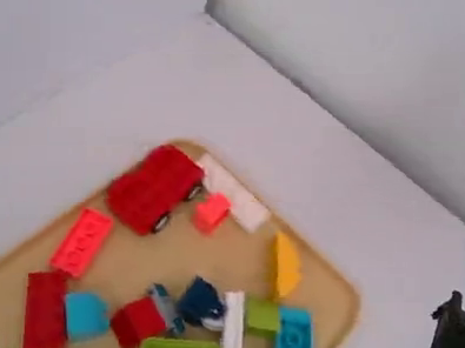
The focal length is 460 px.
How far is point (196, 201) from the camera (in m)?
0.48
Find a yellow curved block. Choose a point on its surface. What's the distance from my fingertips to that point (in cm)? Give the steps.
Where the fingertips would meet: pixel (210, 335), depth ≈ 9.5 cm
Yellow curved block: pixel (287, 259), depth ≈ 43.4 cm
Forward = object depth - fingertip depth = 43.4 - 9.5 = 33.9 cm
Right of the fingertips ≈ 7.5 cm
Down from the fingertips ≈ 5.1 cm
Straight-line distance = sqrt(forward^2 + right^2 + down^2) = sqrt(33.9^2 + 7.5^2 + 5.1^2) = 35.1 cm
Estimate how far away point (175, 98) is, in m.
0.56
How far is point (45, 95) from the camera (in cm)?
51.6
